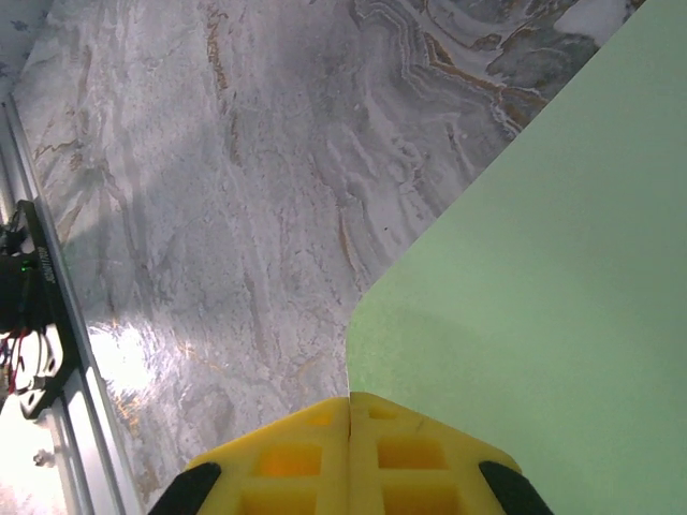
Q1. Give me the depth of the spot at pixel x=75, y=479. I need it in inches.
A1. Around 10.4 inches.

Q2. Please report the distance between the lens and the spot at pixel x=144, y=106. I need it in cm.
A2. Around 29.5 centimeters.

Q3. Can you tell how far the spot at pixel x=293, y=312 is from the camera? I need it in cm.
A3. Around 18.2 centimeters.

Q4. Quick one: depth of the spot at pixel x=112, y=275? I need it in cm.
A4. Around 28.1 centimeters.

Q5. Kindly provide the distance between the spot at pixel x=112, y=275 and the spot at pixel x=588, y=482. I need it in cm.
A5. Around 28.4 centimeters.

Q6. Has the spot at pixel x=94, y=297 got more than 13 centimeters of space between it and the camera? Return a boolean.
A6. True

